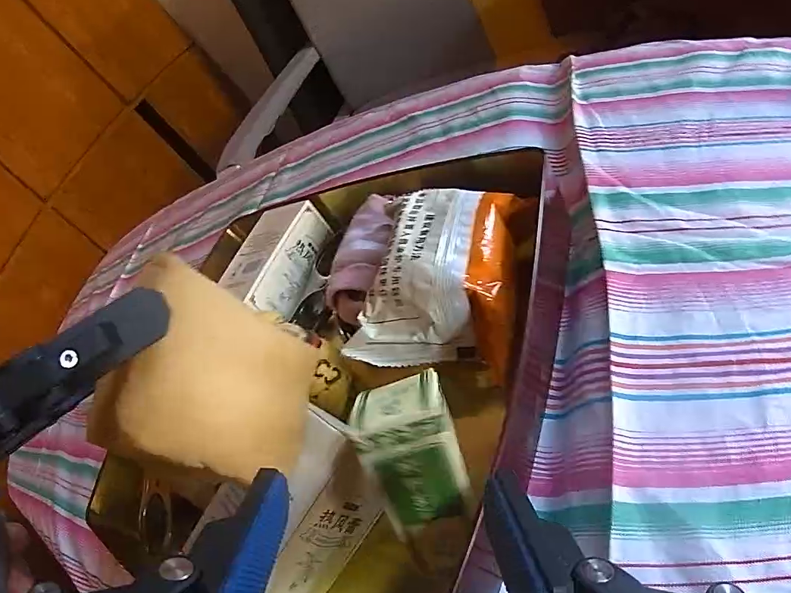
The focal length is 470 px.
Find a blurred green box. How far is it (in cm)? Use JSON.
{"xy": [417, 462], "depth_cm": 16.4}
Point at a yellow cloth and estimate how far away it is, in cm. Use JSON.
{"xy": [213, 394], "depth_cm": 14.7}
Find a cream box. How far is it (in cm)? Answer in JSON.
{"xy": [323, 545], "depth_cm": 19.1}
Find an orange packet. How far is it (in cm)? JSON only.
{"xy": [497, 288], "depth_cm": 19.5}
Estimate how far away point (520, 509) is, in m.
0.099
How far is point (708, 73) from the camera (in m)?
0.258
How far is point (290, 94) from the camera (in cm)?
82.8
